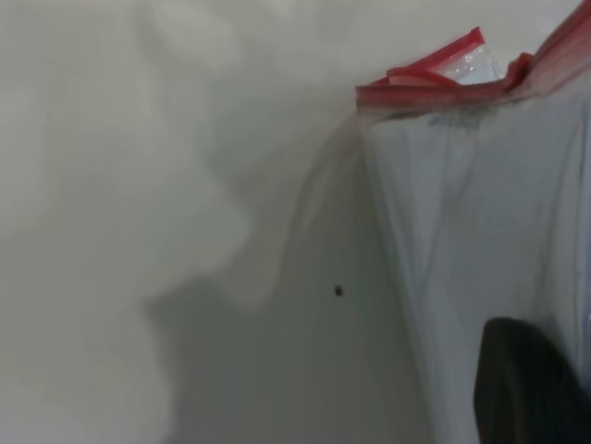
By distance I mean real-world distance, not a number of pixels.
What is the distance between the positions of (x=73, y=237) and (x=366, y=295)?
0.12m

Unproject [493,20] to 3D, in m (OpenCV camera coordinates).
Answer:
(0.115, -0.117, 0.377)

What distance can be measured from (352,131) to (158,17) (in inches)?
4.06

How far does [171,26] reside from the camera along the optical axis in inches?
11.55

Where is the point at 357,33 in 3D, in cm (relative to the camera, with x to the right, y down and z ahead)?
(3.2, -9.8, 33.6)

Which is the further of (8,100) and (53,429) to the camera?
(8,100)

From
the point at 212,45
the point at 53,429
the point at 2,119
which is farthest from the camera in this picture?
the point at 212,45

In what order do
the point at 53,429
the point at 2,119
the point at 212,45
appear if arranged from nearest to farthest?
the point at 53,429 < the point at 2,119 < the point at 212,45

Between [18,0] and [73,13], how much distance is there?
22 mm

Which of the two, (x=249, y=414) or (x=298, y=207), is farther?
(x=298, y=207)

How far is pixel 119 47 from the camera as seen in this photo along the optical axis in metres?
0.28

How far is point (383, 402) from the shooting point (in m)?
0.26

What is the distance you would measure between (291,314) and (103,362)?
0.08 meters

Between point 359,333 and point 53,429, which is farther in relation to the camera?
point 359,333

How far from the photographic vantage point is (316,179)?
0.962 ft

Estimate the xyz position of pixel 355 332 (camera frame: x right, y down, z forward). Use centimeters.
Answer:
(2.5, 4.7, 27.1)

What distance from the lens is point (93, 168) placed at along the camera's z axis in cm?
25.4

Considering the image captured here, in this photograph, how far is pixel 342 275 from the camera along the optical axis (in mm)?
279

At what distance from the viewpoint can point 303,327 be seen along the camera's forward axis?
0.26 m

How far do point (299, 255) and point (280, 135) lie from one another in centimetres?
5.8

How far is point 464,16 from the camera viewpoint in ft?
1.22

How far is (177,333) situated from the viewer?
0.791 ft
